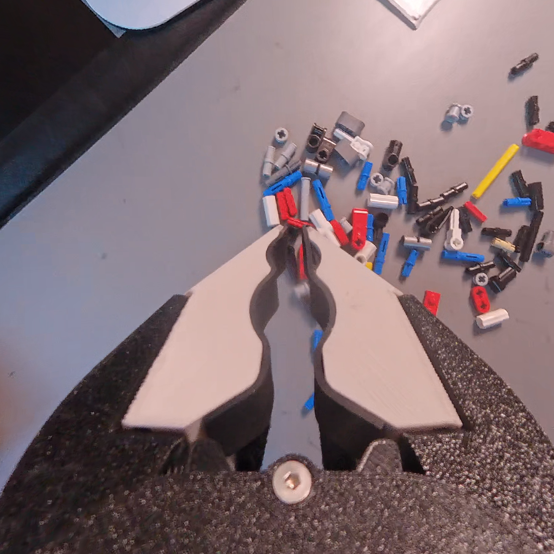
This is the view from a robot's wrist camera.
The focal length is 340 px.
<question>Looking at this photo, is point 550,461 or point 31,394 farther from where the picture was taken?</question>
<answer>point 31,394</answer>
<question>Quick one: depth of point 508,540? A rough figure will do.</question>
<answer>approx. 4 centimetres</answer>
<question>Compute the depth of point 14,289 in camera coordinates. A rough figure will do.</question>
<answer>approx. 20 centimetres</answer>
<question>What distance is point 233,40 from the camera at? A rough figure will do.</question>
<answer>approx. 19 centimetres</answer>
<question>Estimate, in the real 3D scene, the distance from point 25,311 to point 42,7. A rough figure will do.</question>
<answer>approx. 17 centimetres</answer>
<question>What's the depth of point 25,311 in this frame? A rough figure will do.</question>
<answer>approx. 20 centimetres</answer>
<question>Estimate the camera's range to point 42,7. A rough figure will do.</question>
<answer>approx. 19 centimetres</answer>
